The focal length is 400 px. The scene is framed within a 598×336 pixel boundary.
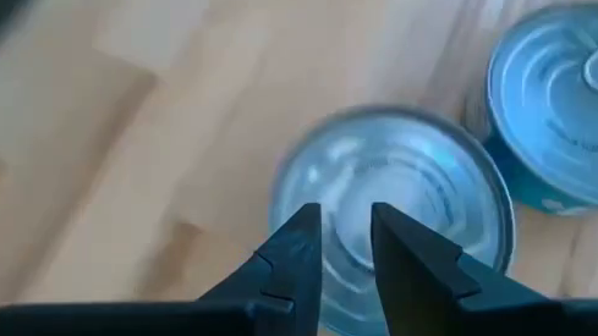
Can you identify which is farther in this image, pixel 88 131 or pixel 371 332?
pixel 88 131

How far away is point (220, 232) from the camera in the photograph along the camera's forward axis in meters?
0.176

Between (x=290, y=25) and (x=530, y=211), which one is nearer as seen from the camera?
(x=530, y=211)

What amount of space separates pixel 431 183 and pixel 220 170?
3.67 inches

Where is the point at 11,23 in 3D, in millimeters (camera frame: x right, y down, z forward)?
(-154, -77, 215)

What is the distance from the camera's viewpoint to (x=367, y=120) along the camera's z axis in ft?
0.469

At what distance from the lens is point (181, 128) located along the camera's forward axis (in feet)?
0.625

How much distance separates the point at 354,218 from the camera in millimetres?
138

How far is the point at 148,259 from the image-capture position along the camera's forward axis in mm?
176

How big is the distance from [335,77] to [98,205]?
4.90 inches

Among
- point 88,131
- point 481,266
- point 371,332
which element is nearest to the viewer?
point 481,266

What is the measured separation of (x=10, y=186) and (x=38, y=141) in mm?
24

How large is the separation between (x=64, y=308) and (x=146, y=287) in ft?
0.486

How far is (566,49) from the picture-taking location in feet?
0.484

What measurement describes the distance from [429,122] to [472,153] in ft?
0.061

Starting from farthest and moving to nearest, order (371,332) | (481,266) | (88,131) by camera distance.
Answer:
(88,131)
(371,332)
(481,266)

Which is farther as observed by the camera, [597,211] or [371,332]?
[597,211]

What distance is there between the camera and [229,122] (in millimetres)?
189

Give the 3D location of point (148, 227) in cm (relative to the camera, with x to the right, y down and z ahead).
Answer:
(-6.6, 2.6, 17.9)

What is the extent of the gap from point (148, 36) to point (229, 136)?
7.2cm

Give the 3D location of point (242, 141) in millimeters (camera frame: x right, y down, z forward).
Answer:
(-26, -13, 186)

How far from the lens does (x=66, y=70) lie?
20.5cm

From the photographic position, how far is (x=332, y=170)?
0.142 m
